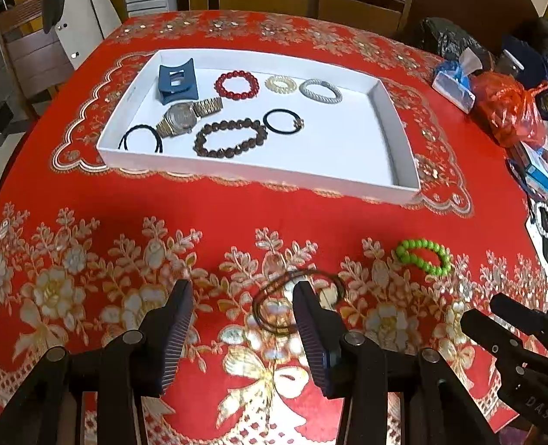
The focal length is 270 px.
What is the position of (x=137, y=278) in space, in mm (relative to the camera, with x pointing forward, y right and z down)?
(201, -115, 48)

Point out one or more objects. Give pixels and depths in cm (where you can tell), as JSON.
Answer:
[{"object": "white tray", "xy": [397, 128], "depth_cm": 30.5}, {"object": "grey woven band", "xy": [321, 91]}, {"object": "pale coil tie", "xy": [281, 85]}, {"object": "round table", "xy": [167, 219], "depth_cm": 23.0}, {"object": "brown bead bracelet", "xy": [230, 138]}, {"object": "blue clip", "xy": [178, 80], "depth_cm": 30.6}]

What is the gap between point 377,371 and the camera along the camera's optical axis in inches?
2.54

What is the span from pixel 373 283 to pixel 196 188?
0.629ft

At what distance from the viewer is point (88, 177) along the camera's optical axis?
23.6 centimetres

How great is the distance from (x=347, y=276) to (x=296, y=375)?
9.7 centimetres

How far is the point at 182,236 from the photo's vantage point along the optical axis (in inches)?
8.86

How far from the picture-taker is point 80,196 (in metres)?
0.224

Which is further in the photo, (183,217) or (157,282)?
(183,217)

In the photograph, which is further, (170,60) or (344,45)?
(344,45)

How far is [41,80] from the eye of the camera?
572mm

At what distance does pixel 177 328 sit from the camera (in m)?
0.088

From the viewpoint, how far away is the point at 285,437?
16.2 centimetres

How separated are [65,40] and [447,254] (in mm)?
1094

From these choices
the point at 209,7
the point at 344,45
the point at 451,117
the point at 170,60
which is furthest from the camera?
the point at 209,7

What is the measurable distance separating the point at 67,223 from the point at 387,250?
12.75 inches

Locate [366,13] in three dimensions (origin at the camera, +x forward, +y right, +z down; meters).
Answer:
(0.723, 0.375, -0.767)

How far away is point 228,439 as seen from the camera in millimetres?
155
